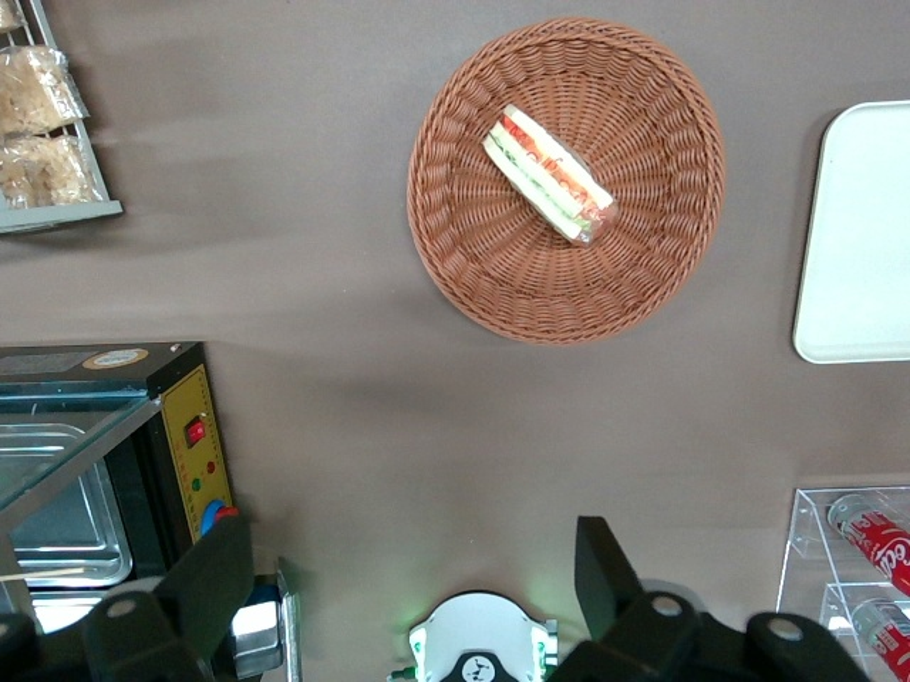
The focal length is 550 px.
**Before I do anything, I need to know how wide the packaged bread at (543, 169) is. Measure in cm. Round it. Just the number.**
5

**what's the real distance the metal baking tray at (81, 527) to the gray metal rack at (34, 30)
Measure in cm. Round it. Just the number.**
50

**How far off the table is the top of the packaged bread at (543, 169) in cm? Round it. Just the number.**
13

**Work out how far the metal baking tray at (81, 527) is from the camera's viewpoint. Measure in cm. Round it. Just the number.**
59

